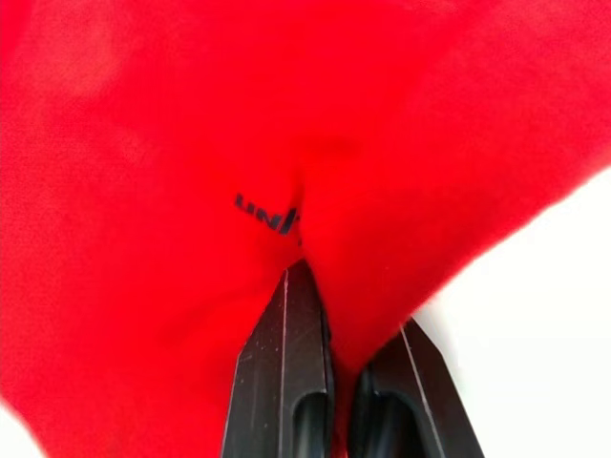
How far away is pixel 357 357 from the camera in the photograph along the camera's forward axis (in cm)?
6.4

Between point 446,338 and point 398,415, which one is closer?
point 398,415

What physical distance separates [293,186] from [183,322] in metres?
0.05

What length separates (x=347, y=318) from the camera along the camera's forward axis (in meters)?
0.07

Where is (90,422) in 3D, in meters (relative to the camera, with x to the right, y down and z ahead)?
(-0.062, 0.056, 0.106)

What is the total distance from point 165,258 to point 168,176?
0.074ft

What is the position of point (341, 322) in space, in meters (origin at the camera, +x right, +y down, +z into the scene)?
(0.006, 0.017, 0.067)

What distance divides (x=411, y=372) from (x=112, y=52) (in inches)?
4.35

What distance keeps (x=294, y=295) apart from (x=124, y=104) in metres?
0.08

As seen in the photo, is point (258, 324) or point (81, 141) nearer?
point (258, 324)

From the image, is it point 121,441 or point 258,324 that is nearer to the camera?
point 258,324

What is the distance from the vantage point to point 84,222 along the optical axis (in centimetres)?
10.8

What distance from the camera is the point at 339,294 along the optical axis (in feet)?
0.22

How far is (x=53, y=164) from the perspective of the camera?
110 mm

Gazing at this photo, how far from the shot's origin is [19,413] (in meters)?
0.11

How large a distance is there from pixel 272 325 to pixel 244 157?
4.6 centimetres

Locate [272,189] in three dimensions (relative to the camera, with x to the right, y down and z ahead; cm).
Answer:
(-0.8, -0.9, 9.2)

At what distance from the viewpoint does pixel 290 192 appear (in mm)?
90

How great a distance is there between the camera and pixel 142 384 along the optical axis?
102 mm

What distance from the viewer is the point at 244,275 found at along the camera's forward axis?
3.81 inches
